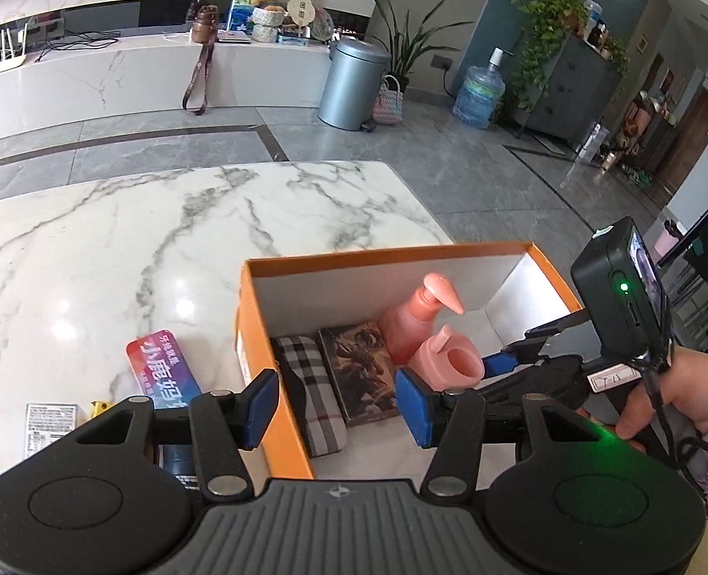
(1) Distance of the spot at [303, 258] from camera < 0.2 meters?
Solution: no
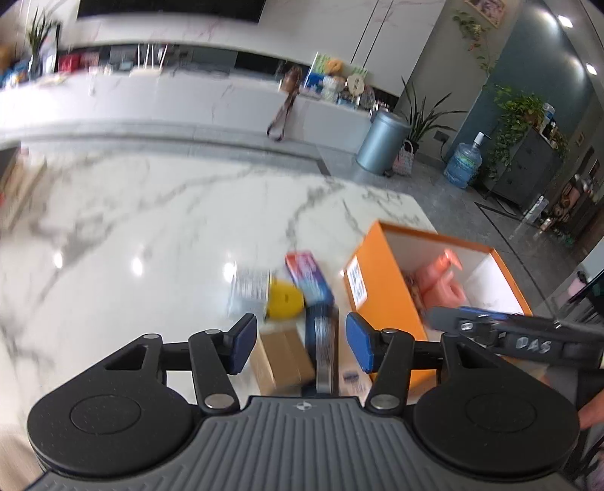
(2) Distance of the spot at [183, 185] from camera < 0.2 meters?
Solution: no
